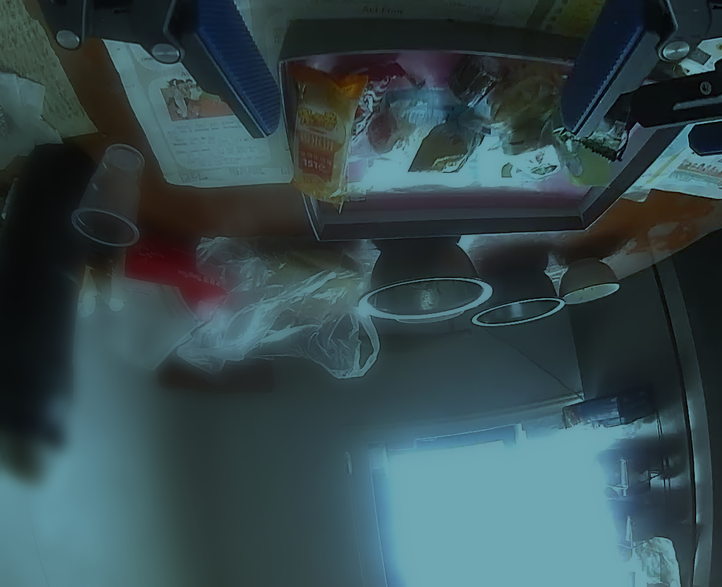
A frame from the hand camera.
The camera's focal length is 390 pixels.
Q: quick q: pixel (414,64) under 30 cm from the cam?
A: yes
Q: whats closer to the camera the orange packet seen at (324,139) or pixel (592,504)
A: the orange packet seen at (324,139)
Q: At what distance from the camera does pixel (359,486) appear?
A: 127.4 cm
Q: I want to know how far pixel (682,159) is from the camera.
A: 29.7 cm
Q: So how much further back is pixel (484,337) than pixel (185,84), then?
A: 119.7 cm
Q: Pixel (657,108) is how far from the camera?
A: 10.4 cm
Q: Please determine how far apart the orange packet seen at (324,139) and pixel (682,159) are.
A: 38.4 cm
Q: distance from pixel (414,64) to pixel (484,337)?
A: 132.9 cm
